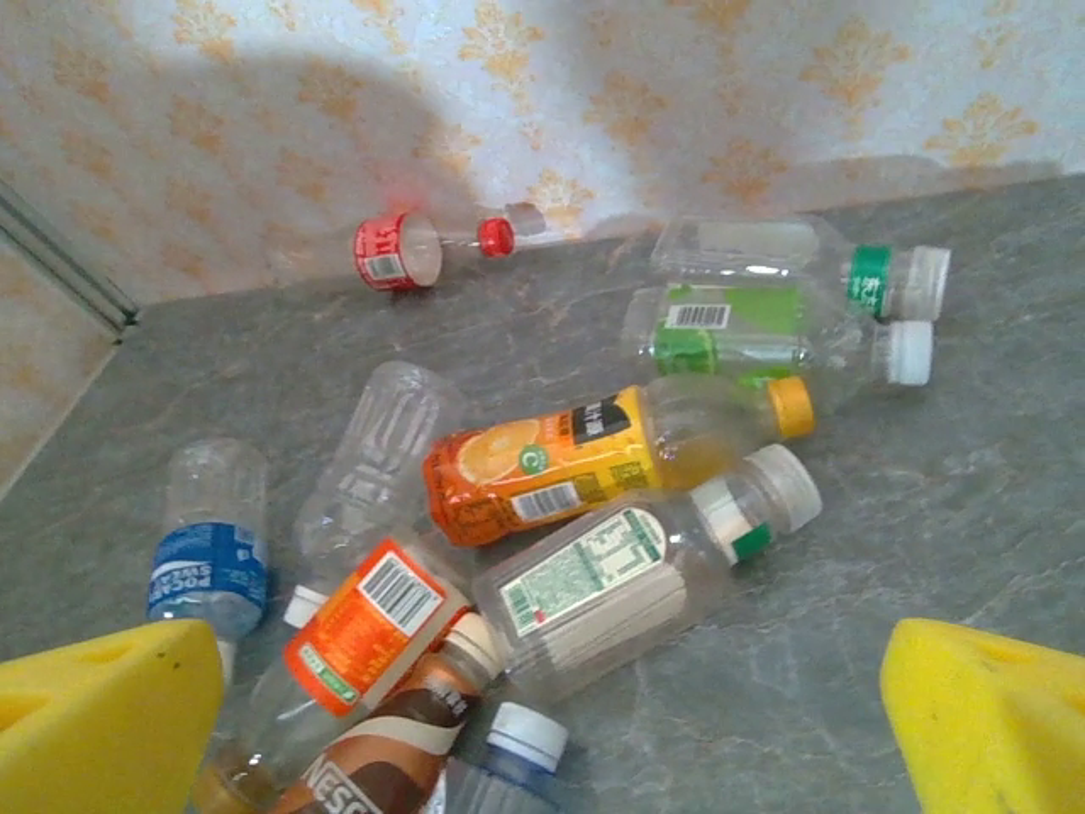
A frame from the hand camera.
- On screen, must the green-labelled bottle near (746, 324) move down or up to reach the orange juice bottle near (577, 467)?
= down
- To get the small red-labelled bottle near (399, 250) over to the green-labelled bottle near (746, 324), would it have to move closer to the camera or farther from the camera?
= closer
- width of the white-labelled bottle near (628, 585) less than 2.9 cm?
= No.
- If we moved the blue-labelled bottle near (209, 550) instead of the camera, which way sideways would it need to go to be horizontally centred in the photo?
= right
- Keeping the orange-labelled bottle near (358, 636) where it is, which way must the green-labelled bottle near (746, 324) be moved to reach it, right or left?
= left
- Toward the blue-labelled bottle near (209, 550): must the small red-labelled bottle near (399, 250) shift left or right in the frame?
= left
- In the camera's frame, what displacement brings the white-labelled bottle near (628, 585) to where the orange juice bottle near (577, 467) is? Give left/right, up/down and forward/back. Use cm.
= left 1.9, up 4.5 and forward 5.4
